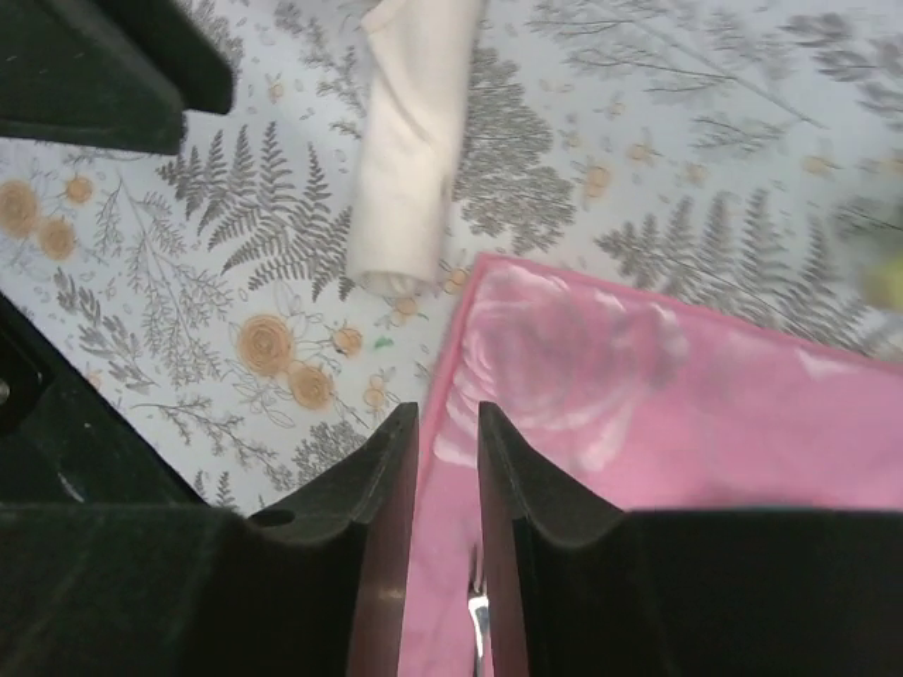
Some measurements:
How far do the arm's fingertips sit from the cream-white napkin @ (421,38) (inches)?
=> approx. 9.0 inches
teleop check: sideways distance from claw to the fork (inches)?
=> 0.7 inches to the right
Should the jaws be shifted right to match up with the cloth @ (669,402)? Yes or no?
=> yes
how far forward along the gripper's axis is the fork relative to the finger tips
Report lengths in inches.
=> approx. 0.6 inches
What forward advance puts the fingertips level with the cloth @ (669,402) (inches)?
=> approx. 3.4 inches
